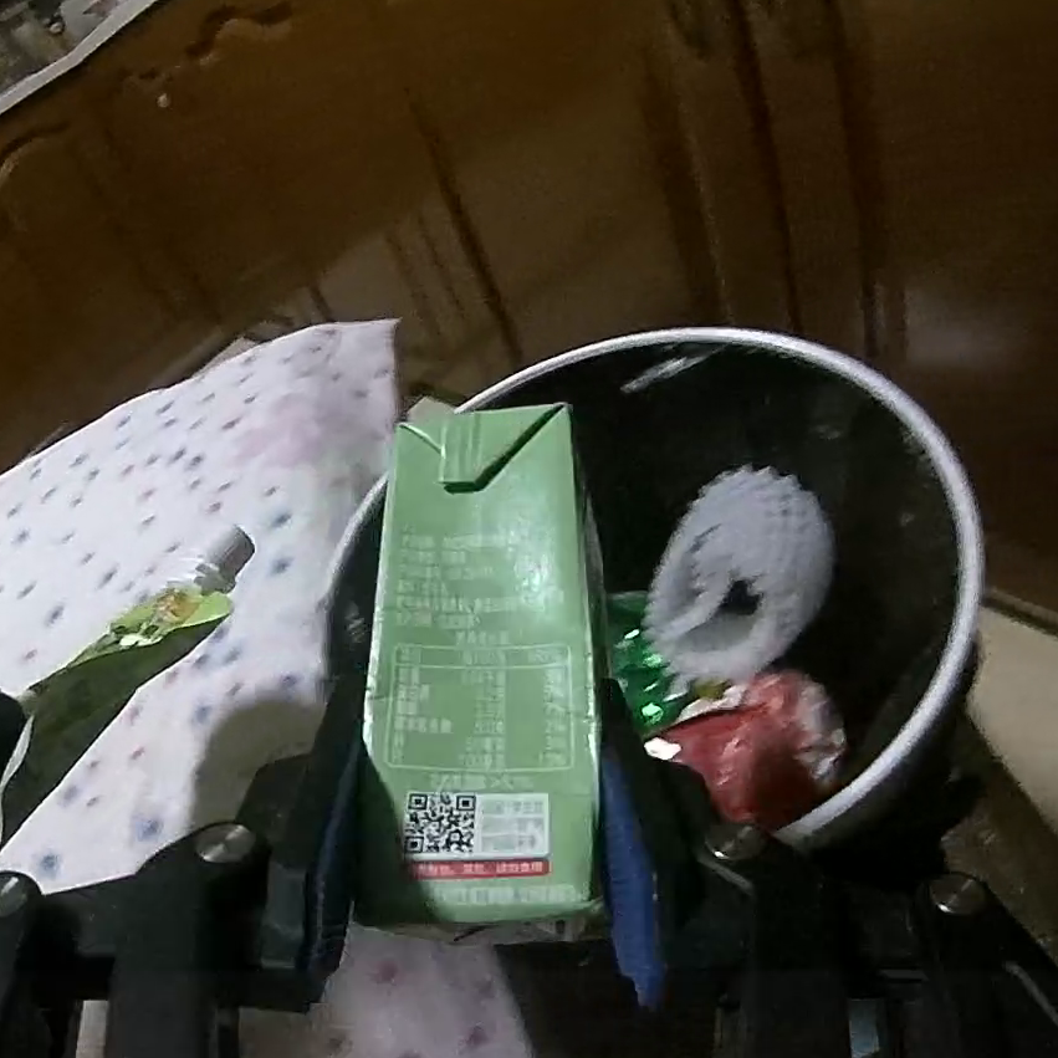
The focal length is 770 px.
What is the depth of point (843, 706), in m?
0.272
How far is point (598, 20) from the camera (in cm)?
49.0
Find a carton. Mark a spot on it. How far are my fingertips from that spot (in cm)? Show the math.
Where the fingertips would meet: pixel (476, 713), depth ≈ 12.9 cm
Carton: pixel (486, 681), depth ≈ 10.8 cm
Forward = object depth - fingertip depth = 10.8 - 12.9 = -2.1 cm
Right of the fingertips ≈ 0.1 cm
Down from the fingertips ≈ -1.1 cm
Total distance = √(forward² + right² + down²) = √((-2.1)² + 0.1² + (-1.1)²) = 2.4 cm
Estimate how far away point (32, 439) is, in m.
1.423
